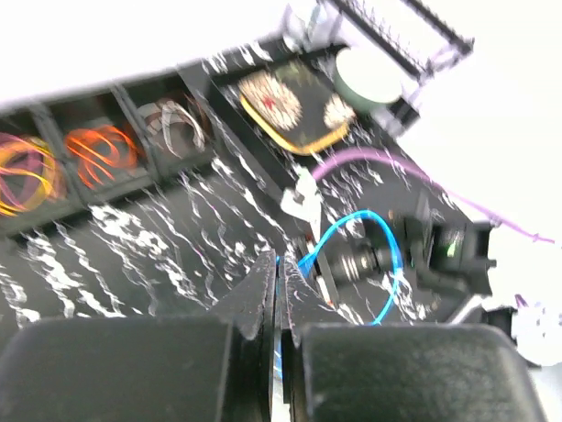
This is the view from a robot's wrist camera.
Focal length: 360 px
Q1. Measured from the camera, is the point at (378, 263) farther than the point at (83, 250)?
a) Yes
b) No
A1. b

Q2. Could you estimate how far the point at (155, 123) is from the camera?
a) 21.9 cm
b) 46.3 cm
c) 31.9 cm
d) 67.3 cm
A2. d

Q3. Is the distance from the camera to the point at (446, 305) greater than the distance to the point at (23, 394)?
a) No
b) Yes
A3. b

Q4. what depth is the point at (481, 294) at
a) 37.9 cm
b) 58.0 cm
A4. a

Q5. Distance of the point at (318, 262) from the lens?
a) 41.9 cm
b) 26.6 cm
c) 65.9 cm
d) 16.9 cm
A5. a

